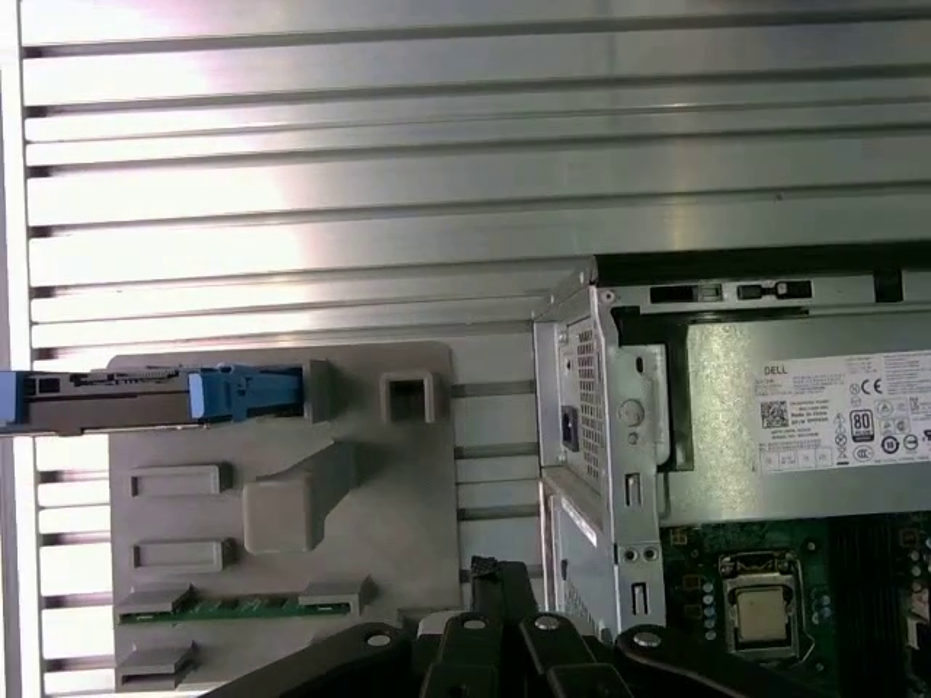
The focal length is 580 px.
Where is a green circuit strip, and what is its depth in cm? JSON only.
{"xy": [256, 607], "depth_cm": 34.1}
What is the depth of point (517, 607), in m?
0.13
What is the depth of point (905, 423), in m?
0.22
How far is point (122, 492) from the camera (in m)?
0.36
